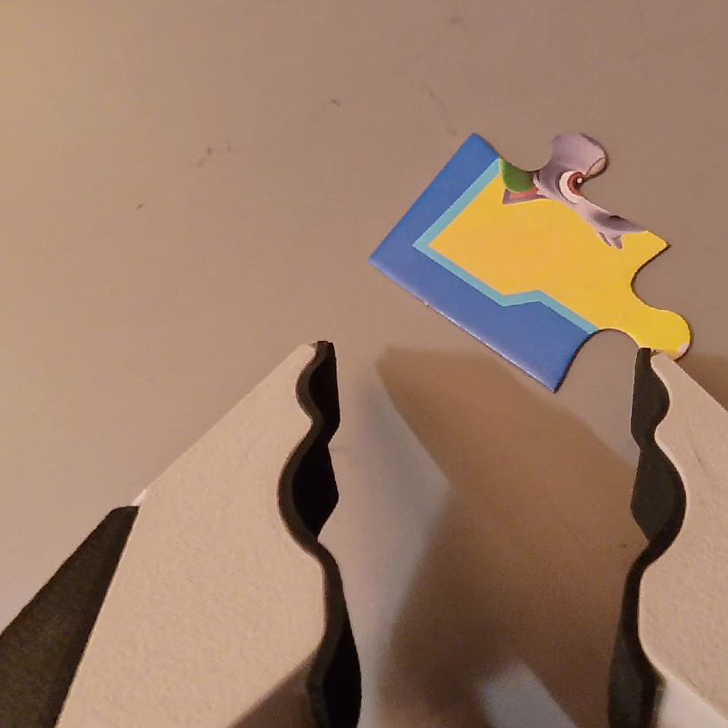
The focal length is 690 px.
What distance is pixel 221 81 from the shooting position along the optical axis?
0.209 metres

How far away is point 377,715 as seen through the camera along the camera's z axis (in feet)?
0.459

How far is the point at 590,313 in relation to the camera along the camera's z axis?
6.02 inches

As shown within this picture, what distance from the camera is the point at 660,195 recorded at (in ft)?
0.515

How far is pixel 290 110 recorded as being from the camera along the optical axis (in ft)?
0.652

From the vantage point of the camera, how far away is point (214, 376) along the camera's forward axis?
179 mm

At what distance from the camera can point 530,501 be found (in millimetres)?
144

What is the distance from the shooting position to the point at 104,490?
17.8 cm

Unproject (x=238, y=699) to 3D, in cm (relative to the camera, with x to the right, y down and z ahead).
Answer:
(-1.1, 3.3, 6.9)

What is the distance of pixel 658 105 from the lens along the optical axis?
165mm
